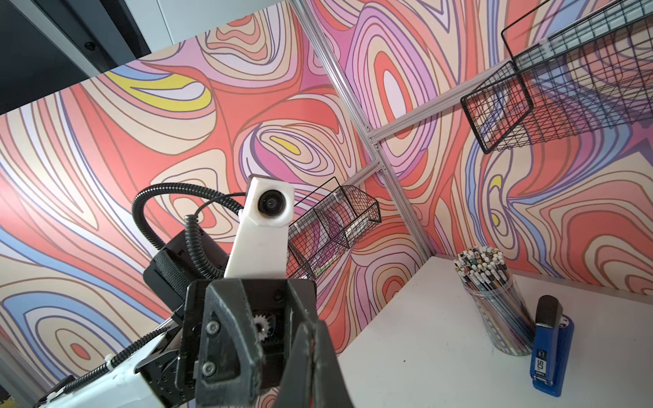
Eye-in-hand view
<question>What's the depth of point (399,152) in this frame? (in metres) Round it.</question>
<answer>0.74 metres</answer>
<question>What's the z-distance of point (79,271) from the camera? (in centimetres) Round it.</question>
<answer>52 centimetres</answer>
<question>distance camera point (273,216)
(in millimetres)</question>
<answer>185 millimetres</answer>
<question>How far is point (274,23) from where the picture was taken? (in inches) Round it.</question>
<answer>27 inches</answer>
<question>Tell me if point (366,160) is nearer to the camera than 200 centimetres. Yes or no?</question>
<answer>yes</answer>
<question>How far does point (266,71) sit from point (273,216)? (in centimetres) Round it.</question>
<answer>63 centimetres</answer>
